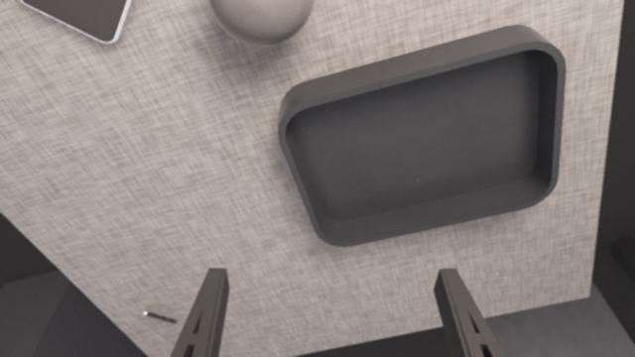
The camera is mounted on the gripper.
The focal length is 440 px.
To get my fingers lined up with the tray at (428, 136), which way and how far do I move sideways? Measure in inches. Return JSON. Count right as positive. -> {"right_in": 3.7}
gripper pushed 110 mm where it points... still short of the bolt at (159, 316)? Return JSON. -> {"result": true}
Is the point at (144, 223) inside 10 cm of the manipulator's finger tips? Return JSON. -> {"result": false}
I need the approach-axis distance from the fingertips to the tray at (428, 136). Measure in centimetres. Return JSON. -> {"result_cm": 22.1}
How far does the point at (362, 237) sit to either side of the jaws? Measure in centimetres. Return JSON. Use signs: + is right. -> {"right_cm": 4.0}
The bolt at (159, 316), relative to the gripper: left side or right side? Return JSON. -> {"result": "left"}
